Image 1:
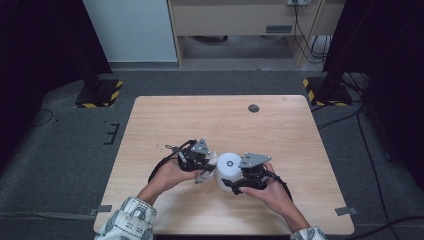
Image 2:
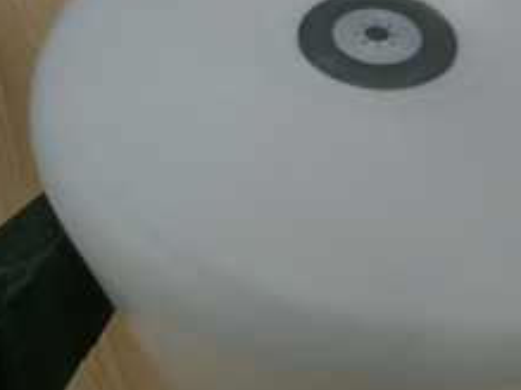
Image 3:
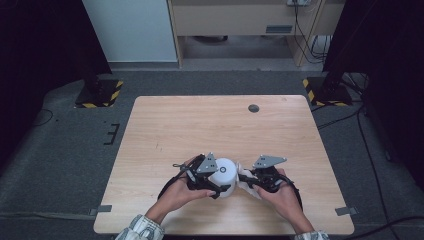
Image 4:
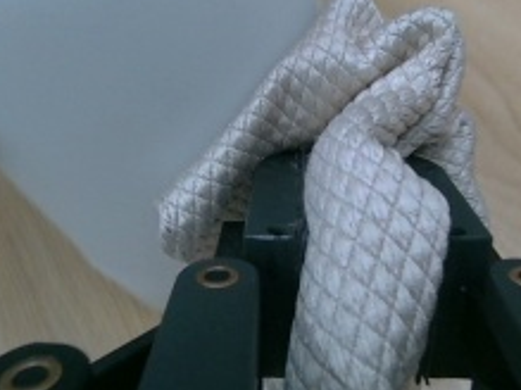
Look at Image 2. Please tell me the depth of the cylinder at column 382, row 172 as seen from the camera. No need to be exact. 5 centimeters.
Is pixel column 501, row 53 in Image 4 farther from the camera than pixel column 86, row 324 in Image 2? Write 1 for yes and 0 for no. 1
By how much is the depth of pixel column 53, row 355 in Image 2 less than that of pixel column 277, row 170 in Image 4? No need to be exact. 2 centimeters.
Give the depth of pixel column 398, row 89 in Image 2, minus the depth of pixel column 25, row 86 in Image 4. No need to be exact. -2 centimeters.
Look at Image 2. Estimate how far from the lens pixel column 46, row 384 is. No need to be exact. 7 centimeters.
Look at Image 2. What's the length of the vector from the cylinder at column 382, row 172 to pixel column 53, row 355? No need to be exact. 5 centimeters.
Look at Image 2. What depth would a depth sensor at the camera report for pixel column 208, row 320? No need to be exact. 5 centimeters.
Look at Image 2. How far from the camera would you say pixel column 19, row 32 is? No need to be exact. 26 centimeters.
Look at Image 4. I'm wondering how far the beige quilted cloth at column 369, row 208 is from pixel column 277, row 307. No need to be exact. 2 centimeters.
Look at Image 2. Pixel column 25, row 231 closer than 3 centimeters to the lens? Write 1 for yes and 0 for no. 0
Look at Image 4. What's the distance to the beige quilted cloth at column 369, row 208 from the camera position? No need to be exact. 7 centimeters.
